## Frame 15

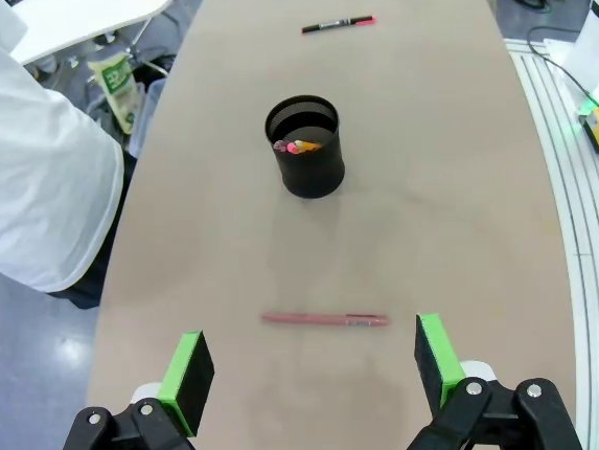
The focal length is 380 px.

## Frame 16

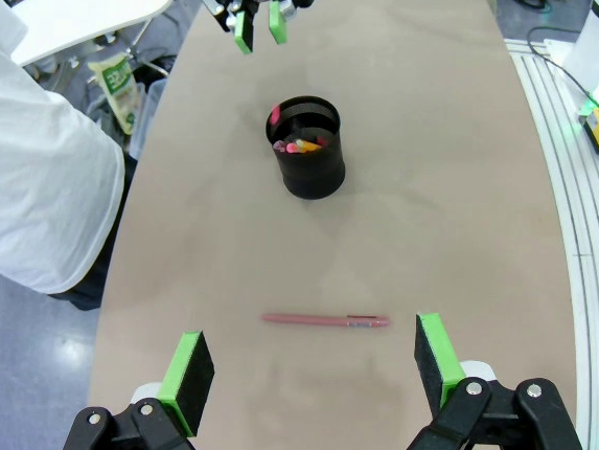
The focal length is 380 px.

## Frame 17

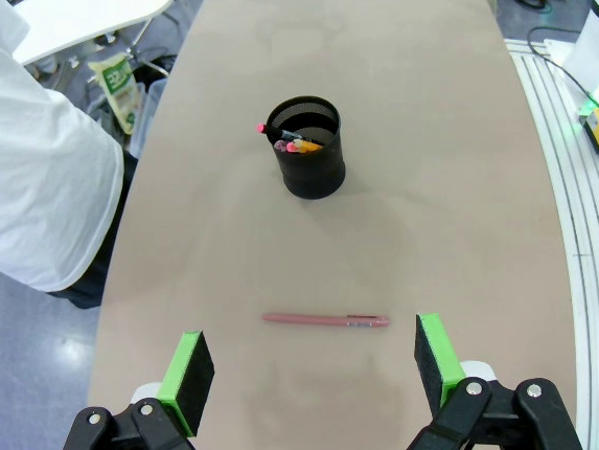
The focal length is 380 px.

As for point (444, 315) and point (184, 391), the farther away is point (444, 315).
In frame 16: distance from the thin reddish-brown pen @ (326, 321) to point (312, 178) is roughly 16.3 centimeters
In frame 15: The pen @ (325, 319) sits 40.9 centimeters from the camera.
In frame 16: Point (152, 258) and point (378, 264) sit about 29.5 centimeters from each other.
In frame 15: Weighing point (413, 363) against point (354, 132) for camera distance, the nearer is point (413, 363).
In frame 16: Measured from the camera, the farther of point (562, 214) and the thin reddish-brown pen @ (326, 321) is point (562, 214).
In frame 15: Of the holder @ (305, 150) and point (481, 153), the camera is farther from point (481, 153).
